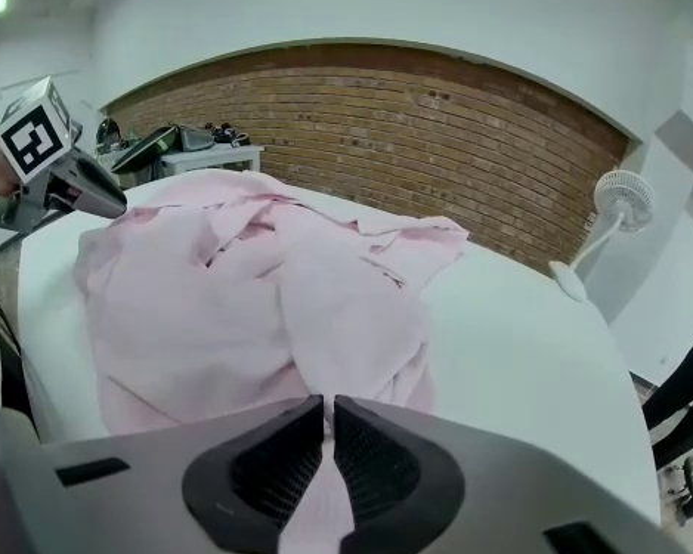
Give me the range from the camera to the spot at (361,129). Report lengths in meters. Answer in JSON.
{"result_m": 1.205}

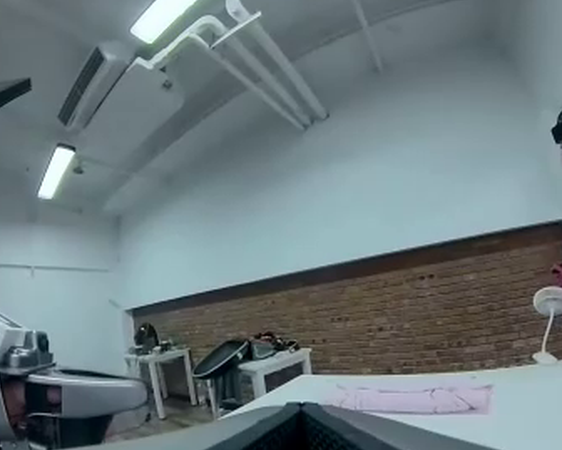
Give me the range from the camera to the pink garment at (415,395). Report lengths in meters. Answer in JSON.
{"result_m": 0.551}

